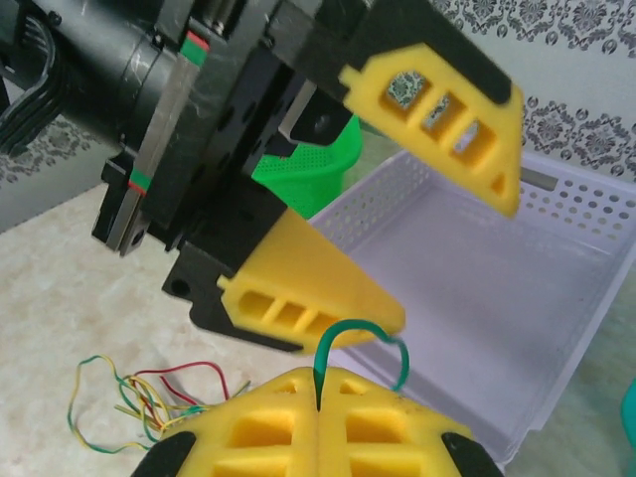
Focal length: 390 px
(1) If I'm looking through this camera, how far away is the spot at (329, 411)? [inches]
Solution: 2.8
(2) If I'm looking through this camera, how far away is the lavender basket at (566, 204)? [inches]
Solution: 17.2
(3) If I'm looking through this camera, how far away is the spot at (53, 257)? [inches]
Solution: 20.7
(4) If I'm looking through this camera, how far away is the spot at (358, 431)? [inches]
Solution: 2.8
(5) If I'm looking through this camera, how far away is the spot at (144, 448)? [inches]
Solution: 13.1
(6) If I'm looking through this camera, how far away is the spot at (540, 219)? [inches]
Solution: 18.4
